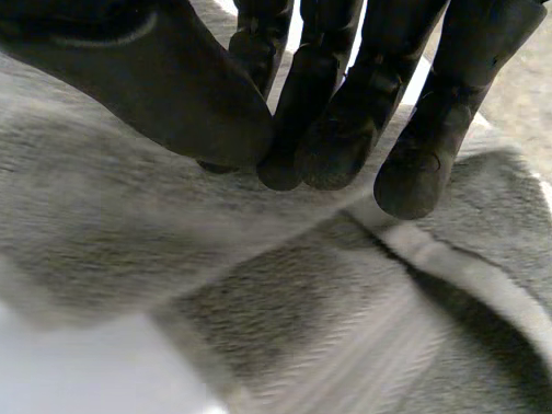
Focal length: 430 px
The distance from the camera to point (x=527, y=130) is 61.8 centimeters.
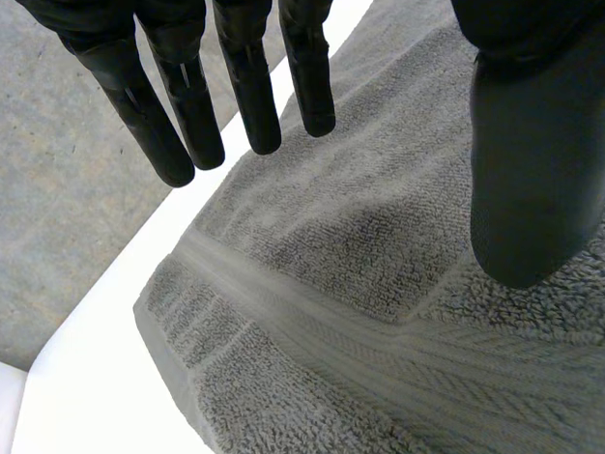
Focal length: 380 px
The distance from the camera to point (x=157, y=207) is 64.8 centimeters.
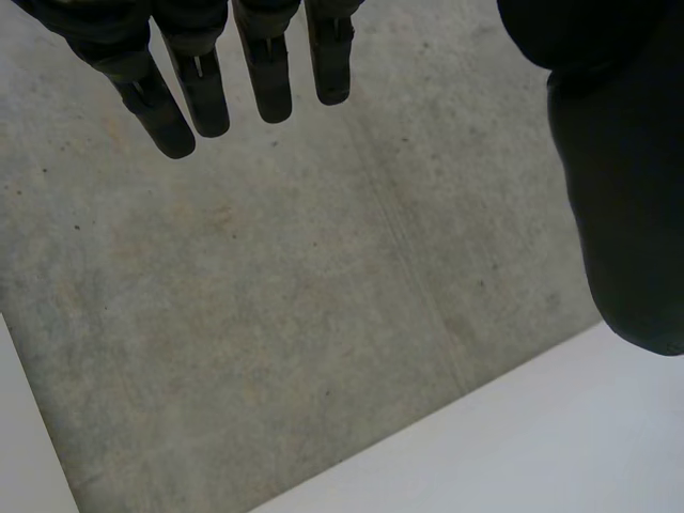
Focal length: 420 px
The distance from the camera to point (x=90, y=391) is 57.0 centimeters.
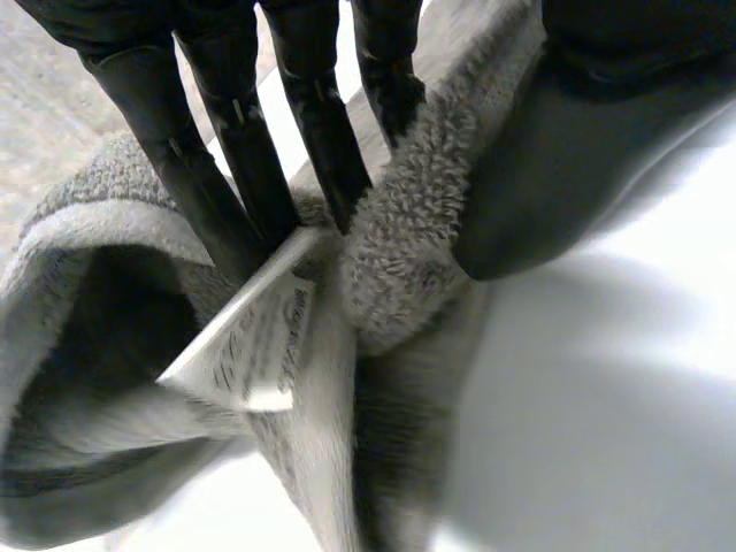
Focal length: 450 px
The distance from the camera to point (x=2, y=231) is 55.8 centimeters.
